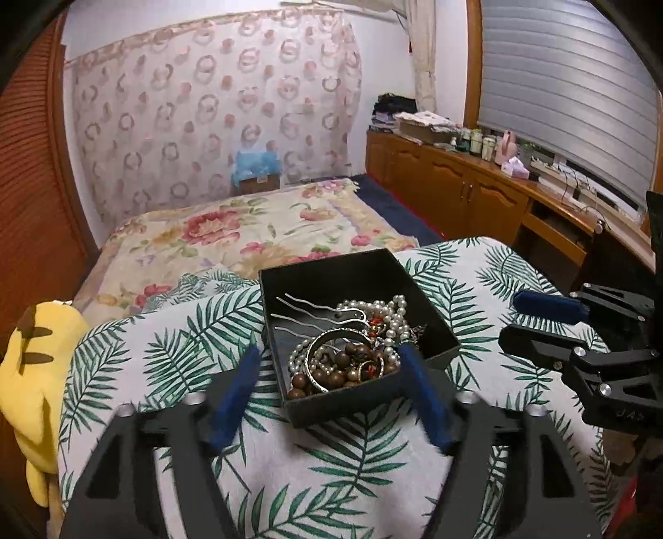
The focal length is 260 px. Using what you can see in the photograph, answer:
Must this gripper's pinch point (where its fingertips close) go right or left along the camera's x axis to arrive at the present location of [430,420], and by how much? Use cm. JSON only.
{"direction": "right", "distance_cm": 3.4}

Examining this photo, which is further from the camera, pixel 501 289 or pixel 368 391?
pixel 501 289

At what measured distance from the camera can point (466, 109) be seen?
1373 millimetres

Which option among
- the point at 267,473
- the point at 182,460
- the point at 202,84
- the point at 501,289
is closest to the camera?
the point at 182,460

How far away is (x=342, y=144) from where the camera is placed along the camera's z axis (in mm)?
1917

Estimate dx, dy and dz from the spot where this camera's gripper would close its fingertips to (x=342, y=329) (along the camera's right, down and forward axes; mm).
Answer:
(9, 3, 72)

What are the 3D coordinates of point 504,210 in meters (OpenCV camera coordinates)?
(0.898, -0.374, 1.066)

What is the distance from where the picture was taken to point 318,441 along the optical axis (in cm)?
16.2

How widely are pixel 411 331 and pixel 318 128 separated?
2.015 meters

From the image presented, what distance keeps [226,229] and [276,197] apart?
1.122 ft

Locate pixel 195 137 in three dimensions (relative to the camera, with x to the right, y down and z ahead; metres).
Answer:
(-0.991, -1.055, 1.451)

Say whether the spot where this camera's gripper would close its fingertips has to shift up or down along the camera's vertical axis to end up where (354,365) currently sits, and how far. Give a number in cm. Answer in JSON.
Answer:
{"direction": "down", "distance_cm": 2.9}

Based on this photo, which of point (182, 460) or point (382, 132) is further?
point (382, 132)

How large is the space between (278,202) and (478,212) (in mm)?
1087

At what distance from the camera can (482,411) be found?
6.4 centimetres

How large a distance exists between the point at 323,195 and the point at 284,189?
22.4 centimetres

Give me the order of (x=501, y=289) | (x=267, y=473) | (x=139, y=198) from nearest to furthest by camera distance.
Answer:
(x=267, y=473) → (x=501, y=289) → (x=139, y=198)

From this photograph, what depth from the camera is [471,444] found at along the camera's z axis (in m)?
0.052

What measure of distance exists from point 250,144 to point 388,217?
1319mm

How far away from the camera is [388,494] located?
12.8 centimetres

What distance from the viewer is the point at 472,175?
3.903 feet

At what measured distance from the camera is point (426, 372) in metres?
0.091

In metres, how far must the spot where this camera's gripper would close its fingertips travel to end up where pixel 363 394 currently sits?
0.049

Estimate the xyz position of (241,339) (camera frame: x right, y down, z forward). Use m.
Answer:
(-0.086, 0.055, 0.231)

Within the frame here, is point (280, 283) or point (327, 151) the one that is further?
point (327, 151)

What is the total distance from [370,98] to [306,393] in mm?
2319

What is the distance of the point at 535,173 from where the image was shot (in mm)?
1081
